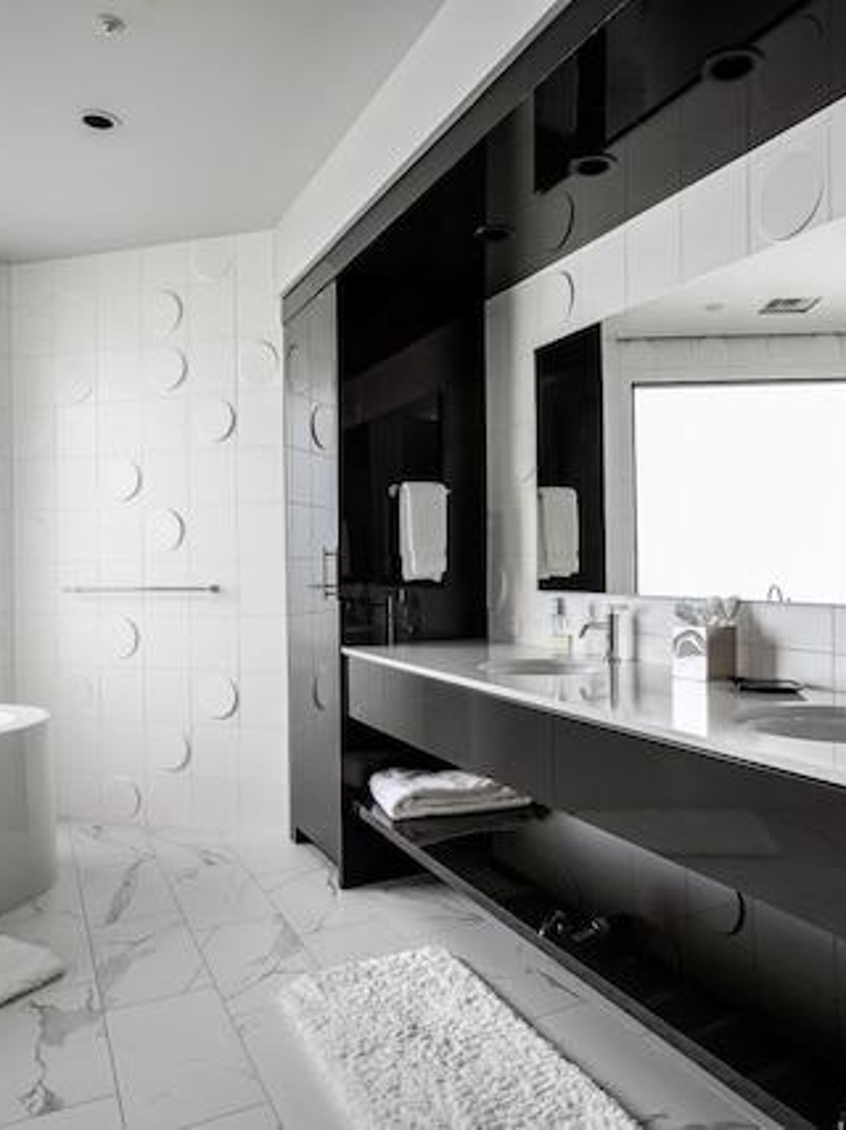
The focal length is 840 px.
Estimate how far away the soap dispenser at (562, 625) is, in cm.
255.3
